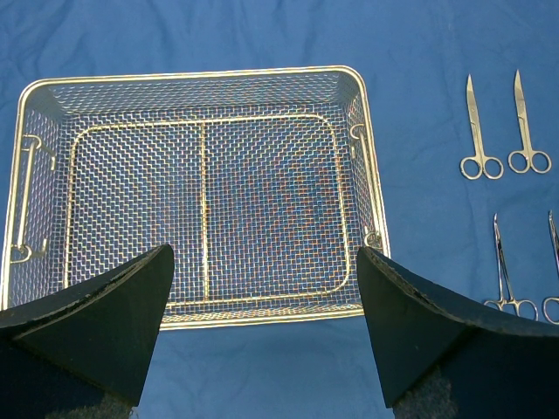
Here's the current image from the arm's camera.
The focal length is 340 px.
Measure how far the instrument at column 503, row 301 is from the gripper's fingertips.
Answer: 342 mm
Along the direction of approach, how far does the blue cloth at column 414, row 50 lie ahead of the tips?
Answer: 358 mm
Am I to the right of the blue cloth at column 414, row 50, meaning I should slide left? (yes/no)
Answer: No
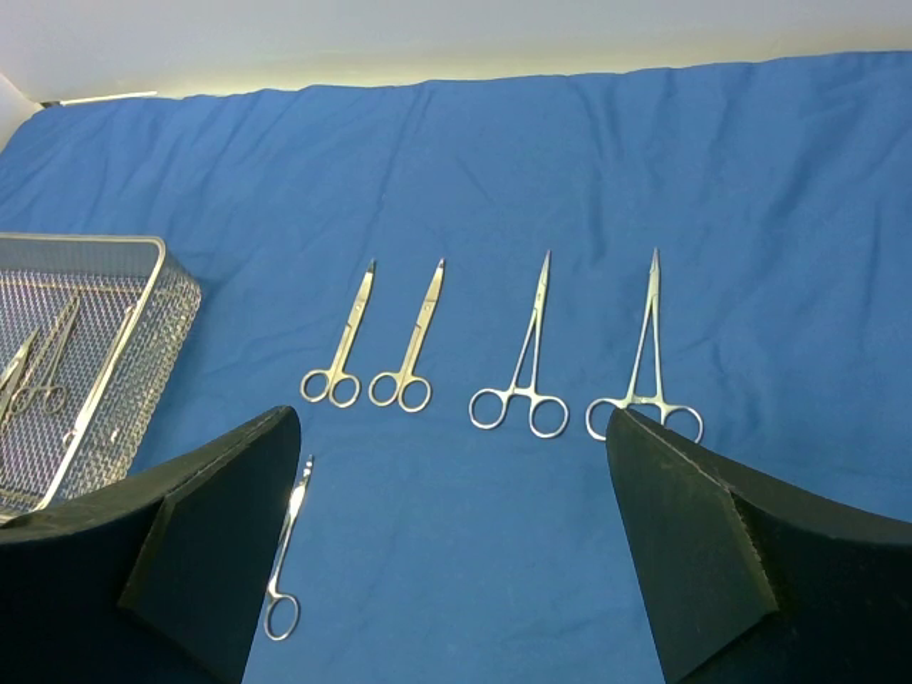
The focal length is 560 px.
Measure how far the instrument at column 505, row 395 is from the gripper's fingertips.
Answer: 267 mm
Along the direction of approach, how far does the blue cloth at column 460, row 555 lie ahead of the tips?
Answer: 49 mm
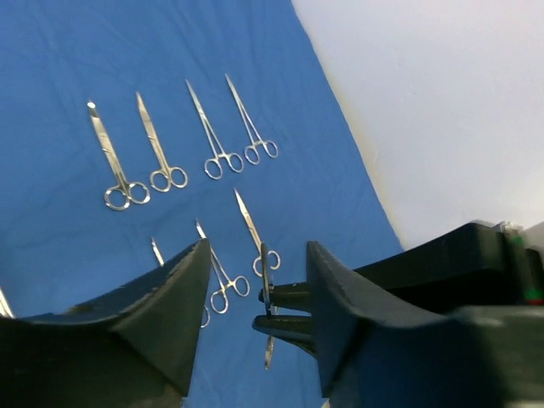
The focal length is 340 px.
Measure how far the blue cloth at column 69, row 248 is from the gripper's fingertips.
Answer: 275 mm
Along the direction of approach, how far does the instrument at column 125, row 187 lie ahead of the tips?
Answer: 183 mm
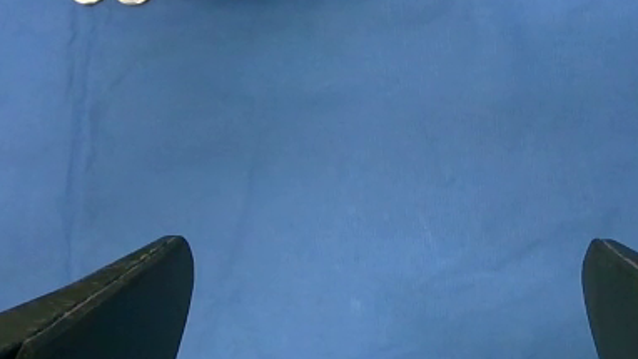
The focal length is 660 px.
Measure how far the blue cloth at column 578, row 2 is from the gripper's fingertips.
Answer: 185 mm
